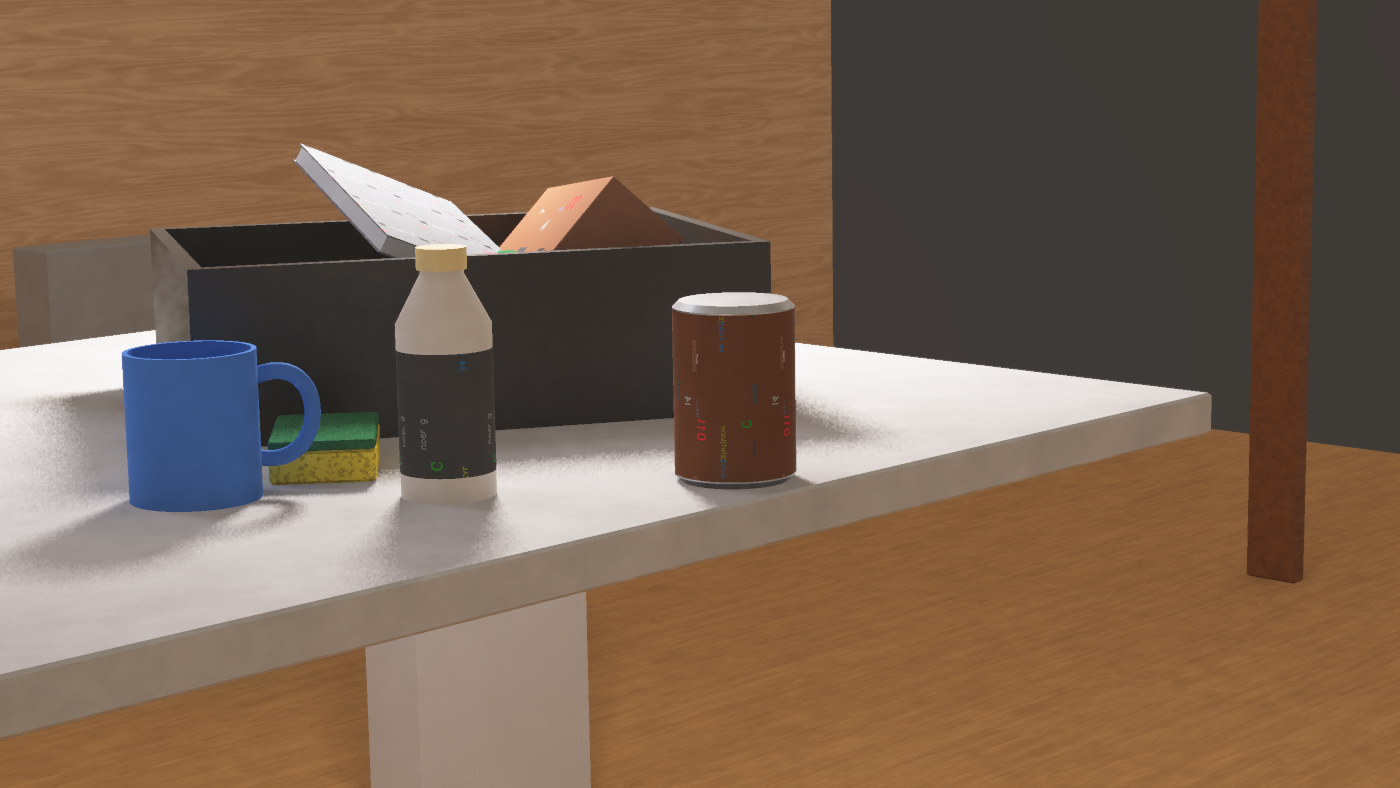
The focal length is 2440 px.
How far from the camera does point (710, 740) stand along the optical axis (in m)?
3.916

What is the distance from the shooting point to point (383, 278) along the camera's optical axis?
162.1 centimetres

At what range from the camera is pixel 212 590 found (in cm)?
122.8

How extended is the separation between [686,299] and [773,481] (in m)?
0.122

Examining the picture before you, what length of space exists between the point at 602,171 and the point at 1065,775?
2.831 meters

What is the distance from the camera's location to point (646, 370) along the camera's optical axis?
1.685m

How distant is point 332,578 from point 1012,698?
2987mm

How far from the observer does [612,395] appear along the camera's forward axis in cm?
168.0

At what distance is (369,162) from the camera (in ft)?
18.189

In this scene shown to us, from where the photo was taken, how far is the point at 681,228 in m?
1.868

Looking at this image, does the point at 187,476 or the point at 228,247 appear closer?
the point at 187,476

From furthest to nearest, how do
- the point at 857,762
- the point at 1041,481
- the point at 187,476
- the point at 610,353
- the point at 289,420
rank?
the point at 1041,481, the point at 857,762, the point at 610,353, the point at 289,420, the point at 187,476

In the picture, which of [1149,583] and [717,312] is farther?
[1149,583]

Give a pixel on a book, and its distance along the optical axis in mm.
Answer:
(391, 208), 1741 mm

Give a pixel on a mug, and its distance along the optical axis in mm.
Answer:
(203, 424), 1409 mm

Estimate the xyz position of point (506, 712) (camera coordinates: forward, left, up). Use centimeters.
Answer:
(337.6, 26.8, -44.1)

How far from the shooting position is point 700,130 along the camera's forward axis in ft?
21.227

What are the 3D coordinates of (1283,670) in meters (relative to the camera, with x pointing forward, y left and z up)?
(4.257, -1.020, -0.483)

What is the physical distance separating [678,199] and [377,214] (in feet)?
15.573
